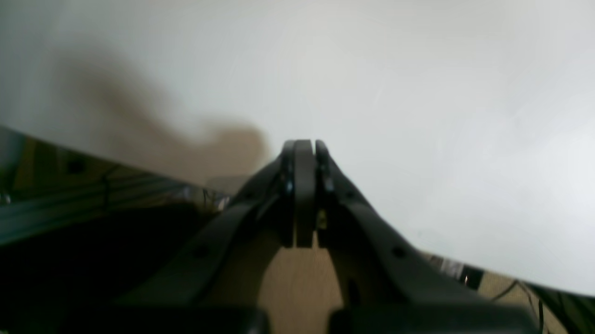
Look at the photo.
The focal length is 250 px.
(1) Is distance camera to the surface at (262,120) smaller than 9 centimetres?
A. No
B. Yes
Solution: A
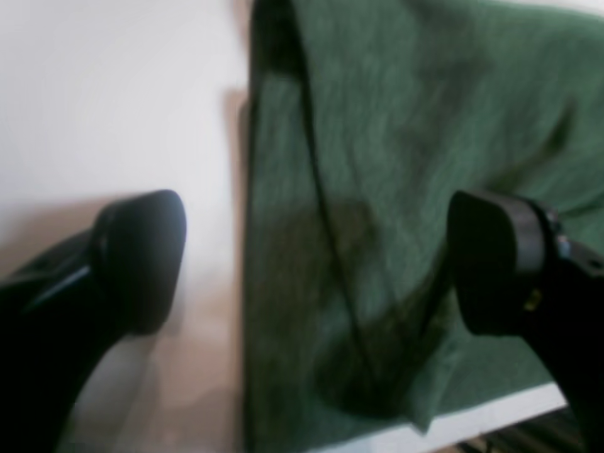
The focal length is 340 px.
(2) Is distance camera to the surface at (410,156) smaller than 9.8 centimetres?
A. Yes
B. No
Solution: B
